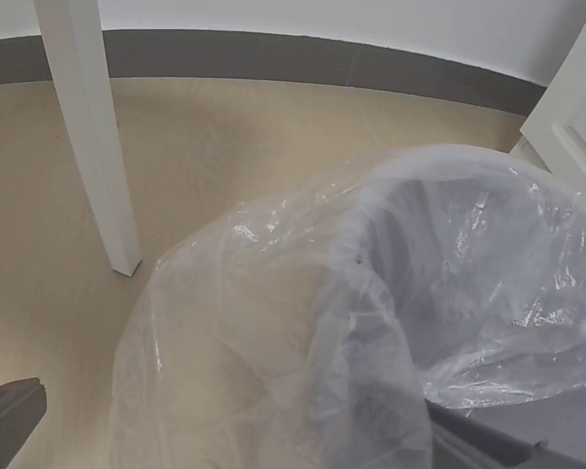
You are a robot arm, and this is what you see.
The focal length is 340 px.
Estimate the camera's range to the spot at pixel (296, 154). Measure in cm. Tell me briefly.
About 51.0 cm from the camera.
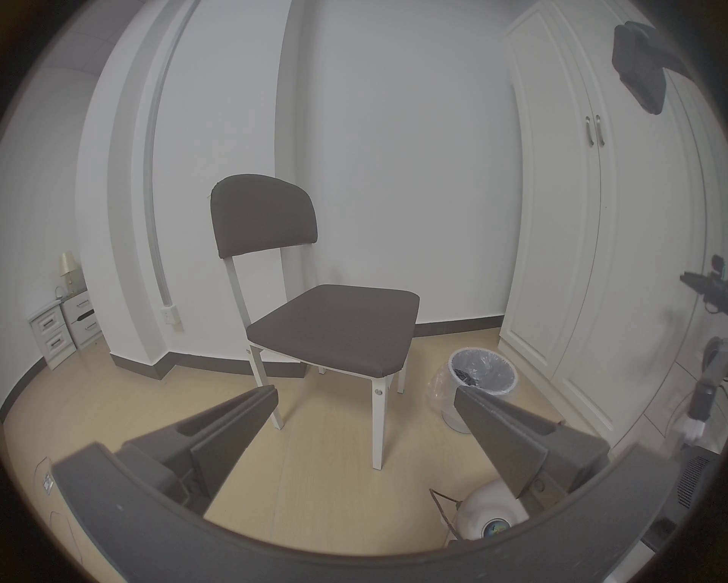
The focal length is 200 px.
Estimate the camera's range to the spot at pixel (411, 435). Measure in cm. Tell me briefly.
About 56.6 cm from the camera.
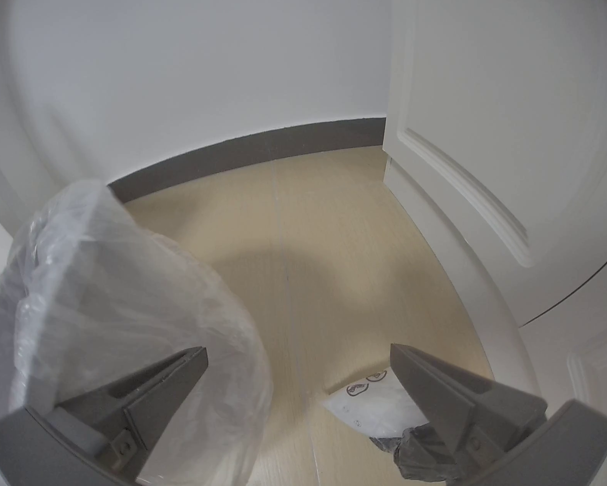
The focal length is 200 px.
Estimate the camera's range to the spot at pixel (350, 137). Measure in cm. Tell me briefly.
About 56.5 cm from the camera.
